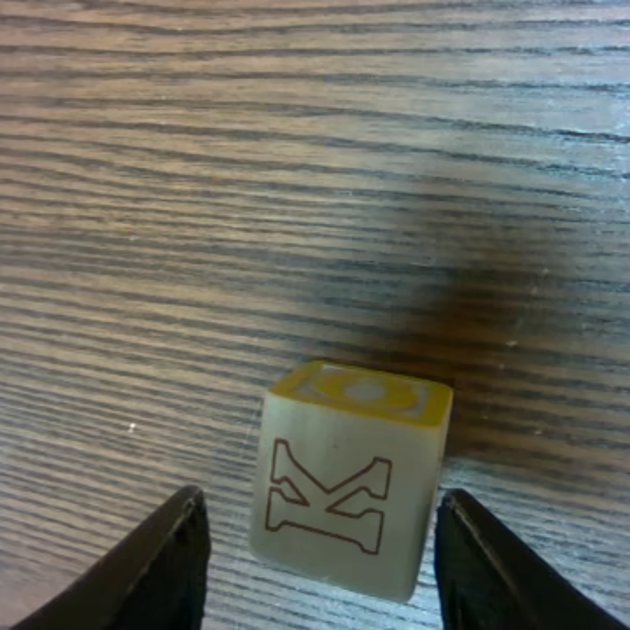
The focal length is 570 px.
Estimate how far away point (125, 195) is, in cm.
13.2
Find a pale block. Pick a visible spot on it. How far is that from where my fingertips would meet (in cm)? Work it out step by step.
Where the fingertips would meet: pixel (317, 521), depth ≈ 9.5 cm
Pale block: pixel (352, 419), depth ≈ 9.1 cm
Forward = object depth - fingertip depth = 9.1 - 9.5 = -0.4 cm
Right of the fingertips ≈ 0.6 cm
Down from the fingertips ≈ -1.8 cm
Total distance = √(forward² + right² + down²) = √((-0.4)² + 0.6² + (-1.8)²) = 1.9 cm
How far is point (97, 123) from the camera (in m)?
0.13
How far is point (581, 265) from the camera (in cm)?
10.6
